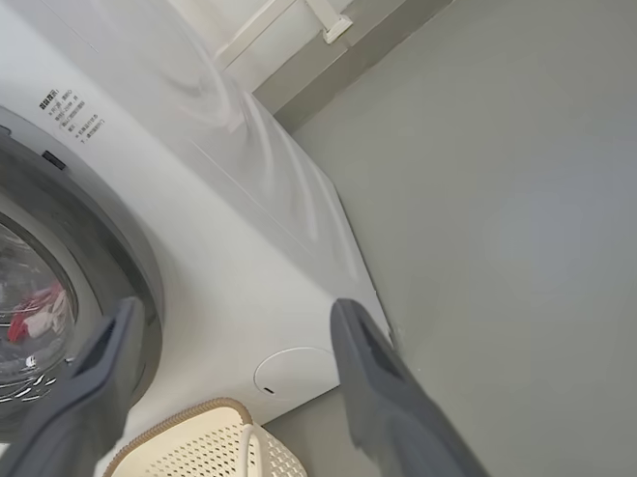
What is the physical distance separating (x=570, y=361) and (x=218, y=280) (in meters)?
0.33

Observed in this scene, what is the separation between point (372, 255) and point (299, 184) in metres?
0.17

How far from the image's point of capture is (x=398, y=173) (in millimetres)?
795

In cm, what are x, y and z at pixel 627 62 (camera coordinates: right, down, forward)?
(37.0, -21.4, 64.6)

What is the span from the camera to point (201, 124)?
434 millimetres

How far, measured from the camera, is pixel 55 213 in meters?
0.33

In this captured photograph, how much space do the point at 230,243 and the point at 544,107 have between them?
19.30 inches

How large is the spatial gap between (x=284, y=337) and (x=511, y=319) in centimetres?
23.2

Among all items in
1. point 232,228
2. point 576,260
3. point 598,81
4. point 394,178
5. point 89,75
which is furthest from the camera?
point 394,178

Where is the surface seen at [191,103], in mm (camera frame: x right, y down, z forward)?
(-121, -130, 442)

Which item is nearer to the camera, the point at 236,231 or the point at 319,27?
the point at 236,231

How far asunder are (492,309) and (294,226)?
231 mm

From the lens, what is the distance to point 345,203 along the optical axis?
83.3 centimetres

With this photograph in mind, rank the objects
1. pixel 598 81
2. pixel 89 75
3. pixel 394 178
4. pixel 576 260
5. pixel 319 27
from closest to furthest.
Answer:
pixel 89 75, pixel 576 260, pixel 598 81, pixel 394 178, pixel 319 27

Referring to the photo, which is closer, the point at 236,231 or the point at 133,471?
the point at 236,231

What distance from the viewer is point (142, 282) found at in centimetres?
37.9

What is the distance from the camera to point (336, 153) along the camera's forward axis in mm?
955

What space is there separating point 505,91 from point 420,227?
0.828 feet

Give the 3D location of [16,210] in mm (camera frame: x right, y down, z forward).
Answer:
(-229, -22, 325)

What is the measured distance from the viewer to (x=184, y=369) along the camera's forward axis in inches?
20.68

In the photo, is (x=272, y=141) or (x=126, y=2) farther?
(x=272, y=141)

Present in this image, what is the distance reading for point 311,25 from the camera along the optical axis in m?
1.09

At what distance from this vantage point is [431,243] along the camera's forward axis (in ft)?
2.18
